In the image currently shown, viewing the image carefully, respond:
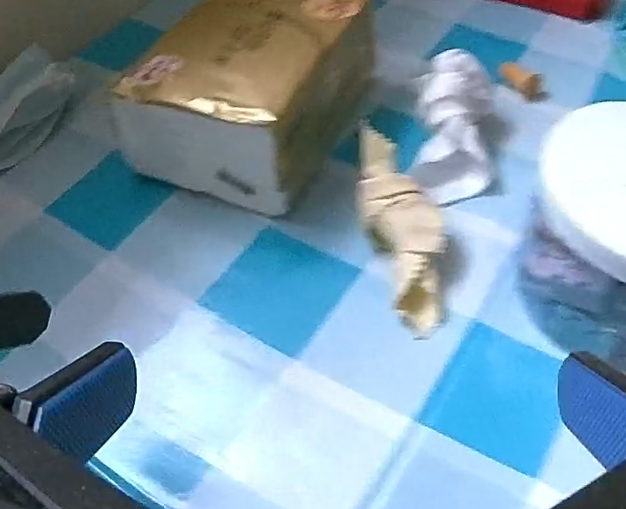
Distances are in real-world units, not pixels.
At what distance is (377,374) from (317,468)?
0.155 ft

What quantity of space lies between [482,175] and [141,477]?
0.214 m

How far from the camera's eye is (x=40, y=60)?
36.7 cm

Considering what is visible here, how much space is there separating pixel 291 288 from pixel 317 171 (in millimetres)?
76

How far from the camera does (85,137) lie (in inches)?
14.54

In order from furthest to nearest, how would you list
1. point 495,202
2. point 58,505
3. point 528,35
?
point 528,35 → point 495,202 → point 58,505

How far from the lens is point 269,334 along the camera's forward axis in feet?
0.912

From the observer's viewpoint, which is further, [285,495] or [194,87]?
[194,87]

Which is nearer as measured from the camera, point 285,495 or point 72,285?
point 285,495

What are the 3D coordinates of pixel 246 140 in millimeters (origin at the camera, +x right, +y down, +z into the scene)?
(-30, -50, 287)

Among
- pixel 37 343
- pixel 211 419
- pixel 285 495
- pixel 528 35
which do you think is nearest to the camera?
pixel 285 495

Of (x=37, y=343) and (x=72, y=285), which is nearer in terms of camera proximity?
(x=37, y=343)

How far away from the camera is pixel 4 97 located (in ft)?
1.169

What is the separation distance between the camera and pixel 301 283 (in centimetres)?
29.5

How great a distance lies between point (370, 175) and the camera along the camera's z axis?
305mm

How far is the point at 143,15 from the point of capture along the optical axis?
458mm

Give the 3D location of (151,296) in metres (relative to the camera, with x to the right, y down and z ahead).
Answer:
(-0.074, 0.020, 0.293)

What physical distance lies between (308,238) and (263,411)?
3.60 inches

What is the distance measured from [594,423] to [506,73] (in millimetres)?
296

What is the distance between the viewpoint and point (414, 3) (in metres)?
0.449

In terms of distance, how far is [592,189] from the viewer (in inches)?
9.05

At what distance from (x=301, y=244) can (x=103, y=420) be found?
19.2 cm

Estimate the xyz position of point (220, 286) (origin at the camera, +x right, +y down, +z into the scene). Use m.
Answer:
(-0.042, 0.015, 0.295)
